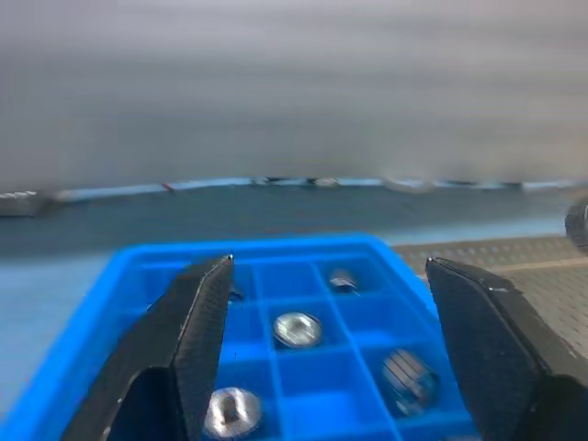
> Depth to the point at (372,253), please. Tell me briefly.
In camera coordinates, the point at (372,253) has a depth of 32.9 cm.
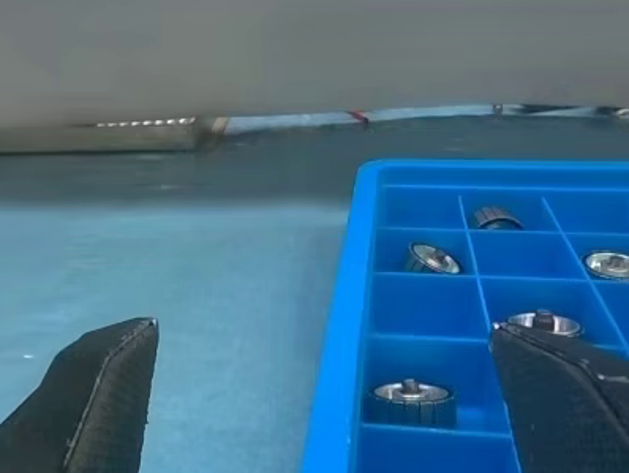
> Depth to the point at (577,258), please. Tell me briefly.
In camera coordinates, the point at (577,258) has a depth of 32.7 cm.
